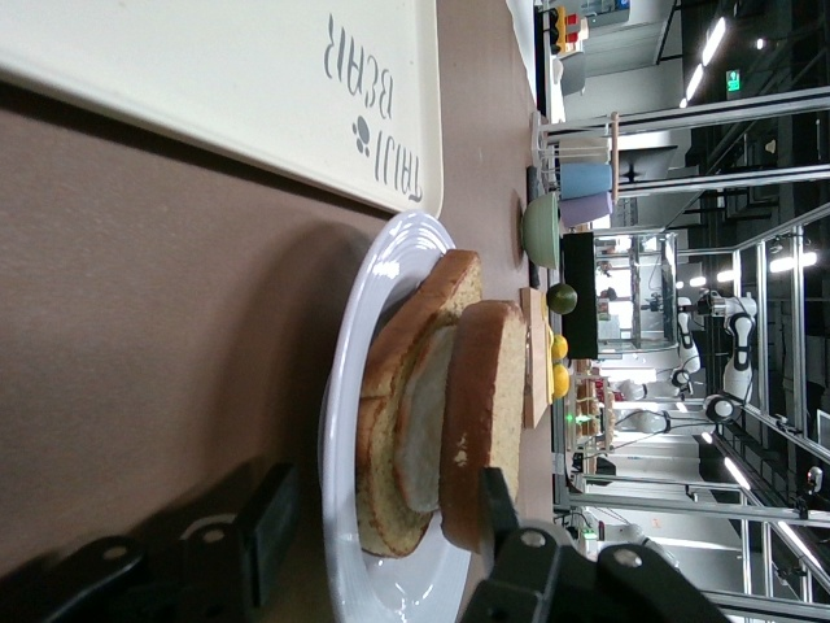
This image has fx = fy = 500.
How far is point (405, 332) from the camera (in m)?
0.228
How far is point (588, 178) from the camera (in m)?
1.077
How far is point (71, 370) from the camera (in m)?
0.110
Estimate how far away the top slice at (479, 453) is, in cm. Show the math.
True span ≈ 9.8 cm
Endpoints: (470, 550), (495, 300)
Span in pixels = √((495 − 470)² + (550 − 300)²) = 251 px
Distance = focal length × true span / span in pixels = 500 × 9.8 / 251 = 19.5 cm
